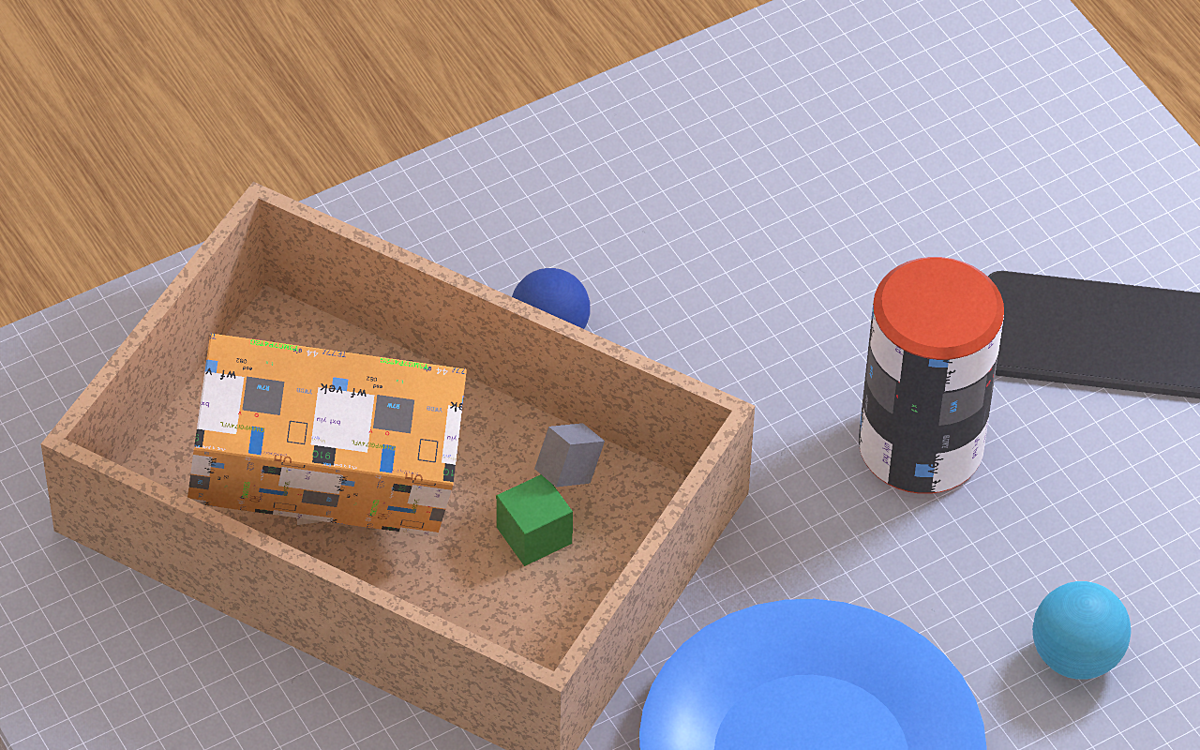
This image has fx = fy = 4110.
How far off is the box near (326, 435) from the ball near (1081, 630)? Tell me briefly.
Approximately 1.3 ft.
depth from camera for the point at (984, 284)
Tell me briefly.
Depth: 6.8 ft.
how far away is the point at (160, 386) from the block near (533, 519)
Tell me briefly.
Around 0.7 ft, point to point.
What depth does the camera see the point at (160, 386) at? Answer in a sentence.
The camera is 7.1 ft from the point at (160, 386).
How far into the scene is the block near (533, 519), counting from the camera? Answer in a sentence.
That's 6.9 ft.
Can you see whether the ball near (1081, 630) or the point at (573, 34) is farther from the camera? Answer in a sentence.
The point at (573, 34) is more distant.
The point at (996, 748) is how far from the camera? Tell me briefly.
Approximately 6.7 ft.
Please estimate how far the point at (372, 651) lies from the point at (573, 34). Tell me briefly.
Estimated: 4.1 ft.
